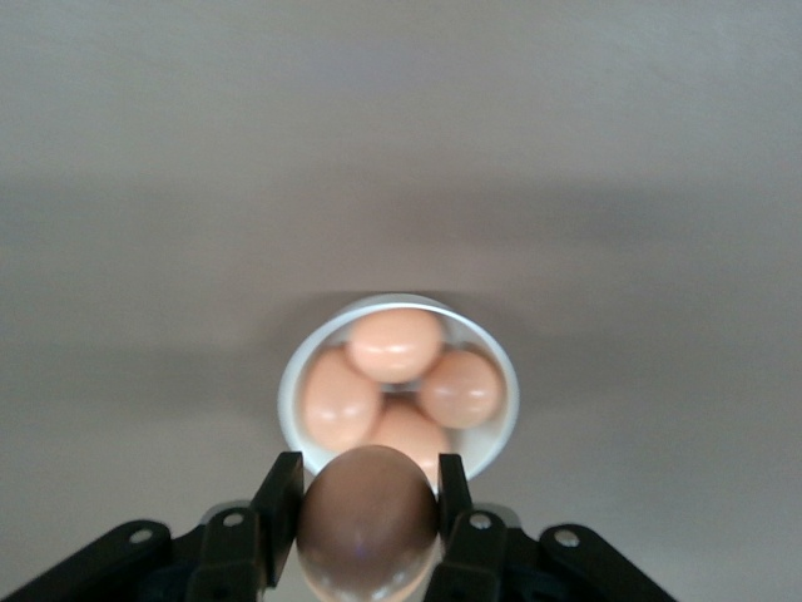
The physical width of the egg at column 394, row 344 comes out to 4.6cm.
